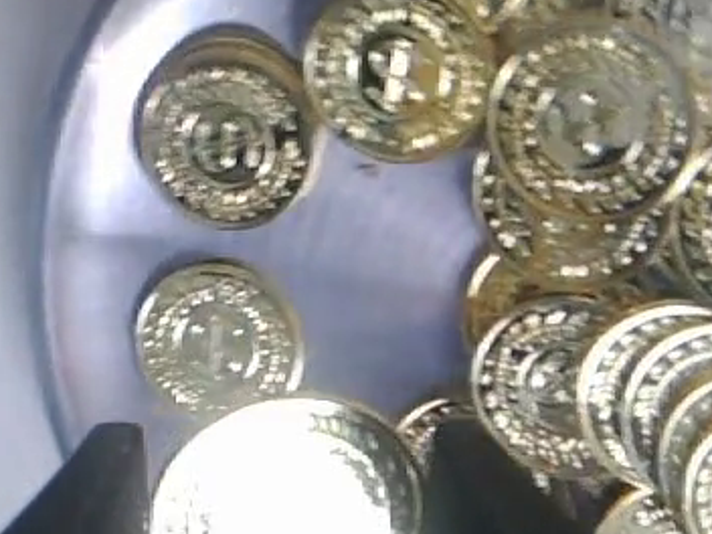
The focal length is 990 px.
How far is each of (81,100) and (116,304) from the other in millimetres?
42

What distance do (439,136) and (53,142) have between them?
0.240 feet

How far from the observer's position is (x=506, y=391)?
18.7cm

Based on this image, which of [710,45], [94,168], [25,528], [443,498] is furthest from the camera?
[94,168]

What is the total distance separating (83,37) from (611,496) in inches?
5.20

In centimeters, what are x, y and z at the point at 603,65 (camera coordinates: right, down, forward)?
(4.1, -3.3, 16.8)

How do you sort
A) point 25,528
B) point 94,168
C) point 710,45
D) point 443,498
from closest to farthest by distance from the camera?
point 25,528 < point 443,498 < point 710,45 < point 94,168

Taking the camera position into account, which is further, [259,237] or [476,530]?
[259,237]

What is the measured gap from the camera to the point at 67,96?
0.184 metres

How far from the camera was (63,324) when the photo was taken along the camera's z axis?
0.199 m

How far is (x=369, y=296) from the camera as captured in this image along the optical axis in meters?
0.194

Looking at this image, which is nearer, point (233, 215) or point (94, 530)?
point (94, 530)

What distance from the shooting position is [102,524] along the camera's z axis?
9.3 cm

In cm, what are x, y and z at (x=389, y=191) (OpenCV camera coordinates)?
(0.6, -1.4, 18.8)

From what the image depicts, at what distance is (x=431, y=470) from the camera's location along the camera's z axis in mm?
116

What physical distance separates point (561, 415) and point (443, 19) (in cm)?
7.4

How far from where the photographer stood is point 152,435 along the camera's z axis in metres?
0.208

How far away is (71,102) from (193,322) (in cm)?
5.0

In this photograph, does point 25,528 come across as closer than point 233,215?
Yes

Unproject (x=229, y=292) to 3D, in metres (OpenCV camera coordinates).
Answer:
(-0.025, 0.005, 0.197)

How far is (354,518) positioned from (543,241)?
0.250ft

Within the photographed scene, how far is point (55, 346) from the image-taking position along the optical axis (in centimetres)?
19.9

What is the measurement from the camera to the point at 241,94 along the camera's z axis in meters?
0.184
